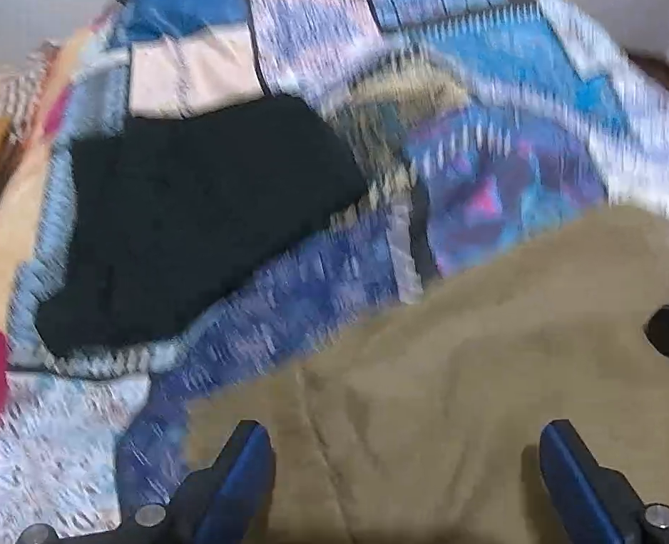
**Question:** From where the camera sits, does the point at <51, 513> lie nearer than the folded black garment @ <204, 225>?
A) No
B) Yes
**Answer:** B)

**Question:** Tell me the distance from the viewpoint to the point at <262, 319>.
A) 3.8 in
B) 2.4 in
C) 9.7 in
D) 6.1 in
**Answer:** C)

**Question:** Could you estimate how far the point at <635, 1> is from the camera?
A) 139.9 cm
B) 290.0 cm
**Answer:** A)

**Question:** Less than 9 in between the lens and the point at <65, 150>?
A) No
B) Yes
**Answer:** A)

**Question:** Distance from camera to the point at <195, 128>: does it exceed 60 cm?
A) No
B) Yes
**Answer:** A)

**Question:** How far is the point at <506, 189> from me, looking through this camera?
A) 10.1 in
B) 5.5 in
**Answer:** A)

